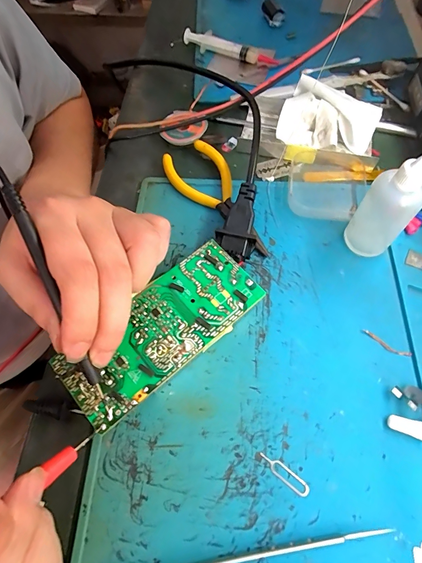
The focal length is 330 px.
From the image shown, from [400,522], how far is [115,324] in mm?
194

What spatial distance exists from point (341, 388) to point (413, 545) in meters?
0.087

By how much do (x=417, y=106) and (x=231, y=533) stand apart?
366 mm

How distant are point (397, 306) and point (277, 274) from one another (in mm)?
90

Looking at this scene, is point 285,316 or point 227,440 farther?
point 285,316

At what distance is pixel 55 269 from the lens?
0.551 ft

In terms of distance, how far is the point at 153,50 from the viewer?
38.3 centimetres

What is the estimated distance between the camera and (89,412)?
0.192 m

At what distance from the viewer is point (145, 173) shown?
0.311 meters

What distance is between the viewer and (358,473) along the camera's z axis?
0.654 ft

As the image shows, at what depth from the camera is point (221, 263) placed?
23.4cm

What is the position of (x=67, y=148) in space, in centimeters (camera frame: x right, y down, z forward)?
(-13.9, -12.8, 32.1)

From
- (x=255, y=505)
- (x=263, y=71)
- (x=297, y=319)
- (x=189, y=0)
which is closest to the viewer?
(x=255, y=505)

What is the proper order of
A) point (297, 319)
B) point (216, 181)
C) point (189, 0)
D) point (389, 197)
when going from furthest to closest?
point (189, 0) > point (216, 181) > point (297, 319) > point (389, 197)

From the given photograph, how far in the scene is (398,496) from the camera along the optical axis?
0.192 m

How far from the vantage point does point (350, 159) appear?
296 mm

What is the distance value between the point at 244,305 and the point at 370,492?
0.432ft

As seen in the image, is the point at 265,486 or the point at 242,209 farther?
the point at 242,209

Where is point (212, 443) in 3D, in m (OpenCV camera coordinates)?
(0.001, 0.100, 0.206)

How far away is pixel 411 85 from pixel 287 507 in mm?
363

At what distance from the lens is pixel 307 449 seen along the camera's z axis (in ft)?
0.671

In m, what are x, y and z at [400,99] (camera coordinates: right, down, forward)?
(0.190, -0.183, 0.333)

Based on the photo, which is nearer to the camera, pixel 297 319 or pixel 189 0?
pixel 297 319
